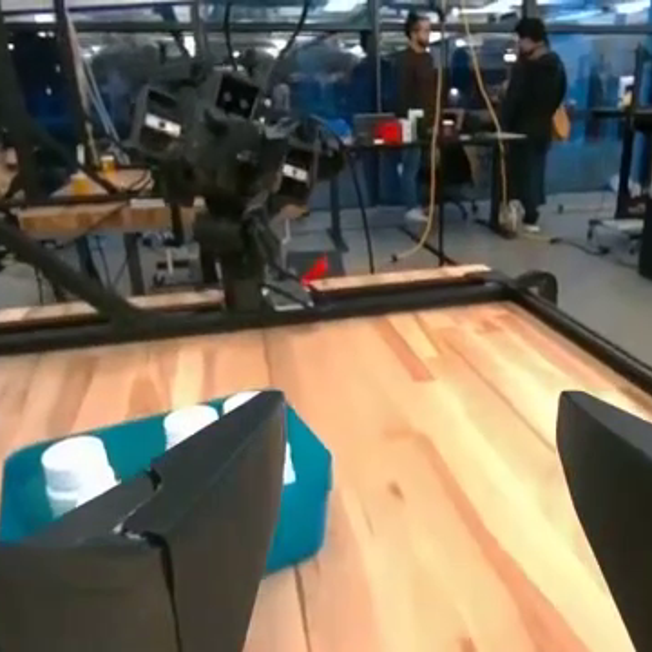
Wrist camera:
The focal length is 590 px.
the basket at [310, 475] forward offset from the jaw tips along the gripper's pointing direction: 8 in
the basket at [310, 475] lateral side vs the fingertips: left
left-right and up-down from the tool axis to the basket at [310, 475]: 2 in left / 6 in down
